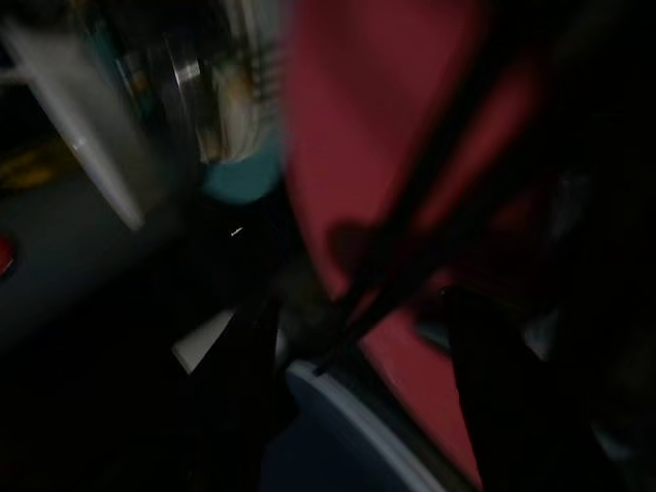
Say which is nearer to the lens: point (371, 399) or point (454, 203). point (454, 203)
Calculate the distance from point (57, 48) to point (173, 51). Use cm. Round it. approximately 16 centimeters
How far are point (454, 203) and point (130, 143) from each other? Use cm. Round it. approximately 24 centimeters
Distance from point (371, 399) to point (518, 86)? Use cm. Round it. approximately 23 centimeters
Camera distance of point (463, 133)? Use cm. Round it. approximately 9 centimeters
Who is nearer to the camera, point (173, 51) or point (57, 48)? point (173, 51)
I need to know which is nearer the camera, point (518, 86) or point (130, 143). point (518, 86)
